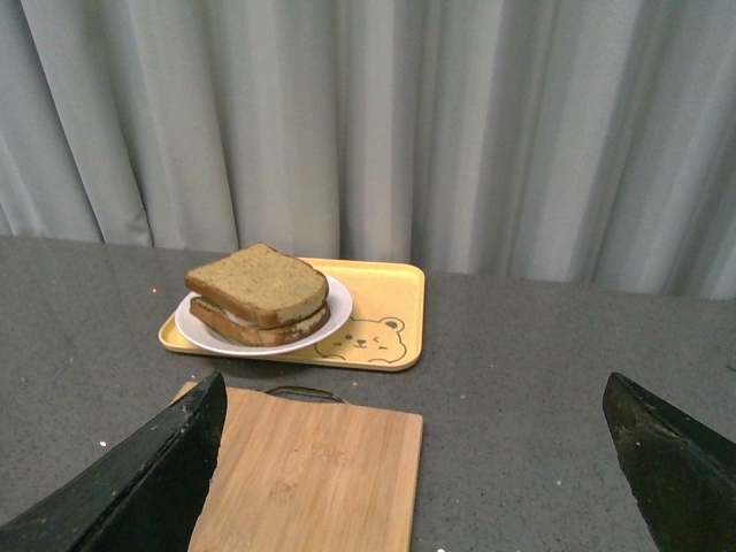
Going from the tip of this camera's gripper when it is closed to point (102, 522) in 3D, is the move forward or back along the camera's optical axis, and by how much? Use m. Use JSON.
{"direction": "back", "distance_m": 0.039}

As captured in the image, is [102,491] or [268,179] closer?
[102,491]

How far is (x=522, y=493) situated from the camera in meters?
0.377

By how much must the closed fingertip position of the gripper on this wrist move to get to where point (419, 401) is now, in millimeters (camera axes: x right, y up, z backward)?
(44, -100, -368)

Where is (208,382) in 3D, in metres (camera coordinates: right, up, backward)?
(-0.032, -0.020, -0.092)

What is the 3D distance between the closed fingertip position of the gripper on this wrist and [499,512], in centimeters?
32.4

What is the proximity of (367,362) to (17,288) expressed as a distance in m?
0.539

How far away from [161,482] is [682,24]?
68.3cm

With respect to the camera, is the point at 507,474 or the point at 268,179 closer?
the point at 507,474

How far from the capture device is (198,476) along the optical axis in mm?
85

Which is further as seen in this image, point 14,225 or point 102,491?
point 14,225

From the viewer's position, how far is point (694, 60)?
0.529m

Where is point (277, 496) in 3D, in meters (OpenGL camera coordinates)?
(-0.071, -0.168, -0.358)

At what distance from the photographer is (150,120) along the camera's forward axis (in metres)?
0.645

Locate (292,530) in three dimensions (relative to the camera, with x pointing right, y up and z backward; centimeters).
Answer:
(-5.6, -18.4, -33.5)

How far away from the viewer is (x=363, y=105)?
1.983 feet

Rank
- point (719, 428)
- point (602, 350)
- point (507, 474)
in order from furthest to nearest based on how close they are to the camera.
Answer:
1. point (602, 350)
2. point (719, 428)
3. point (507, 474)

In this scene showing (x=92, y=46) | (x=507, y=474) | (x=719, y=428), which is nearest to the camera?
(x=507, y=474)

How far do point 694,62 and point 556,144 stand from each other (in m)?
0.168

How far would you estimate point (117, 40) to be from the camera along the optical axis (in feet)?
1.989

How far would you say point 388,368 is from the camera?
50.3cm

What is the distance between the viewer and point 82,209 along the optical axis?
0.747 m

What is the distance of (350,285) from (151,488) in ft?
1.931

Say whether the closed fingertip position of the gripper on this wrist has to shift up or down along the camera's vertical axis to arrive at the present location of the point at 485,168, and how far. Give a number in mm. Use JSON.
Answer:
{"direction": "up", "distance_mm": 176}

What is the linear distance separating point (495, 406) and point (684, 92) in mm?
445

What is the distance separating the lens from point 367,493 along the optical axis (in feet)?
1.155

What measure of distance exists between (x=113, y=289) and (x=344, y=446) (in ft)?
1.503
